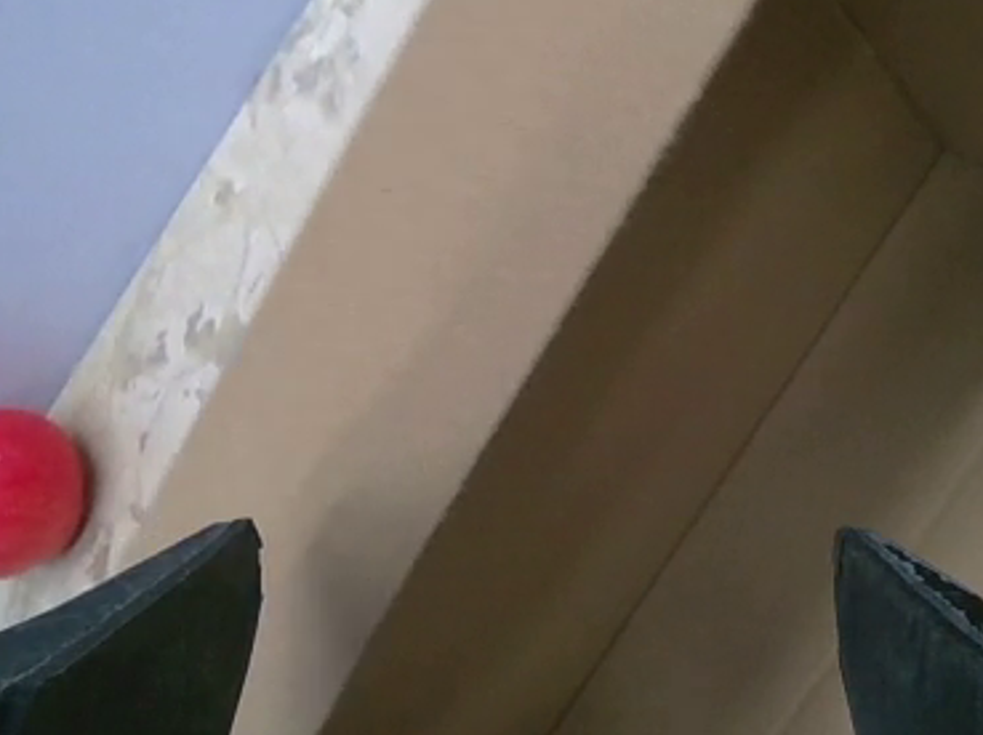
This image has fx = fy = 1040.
Is the box at (723, 246) beyond where the jaws end up after a 6.4 inches advance along their pointing direction?
No.
The box at (723, 246): left or right of the hand?
Right.
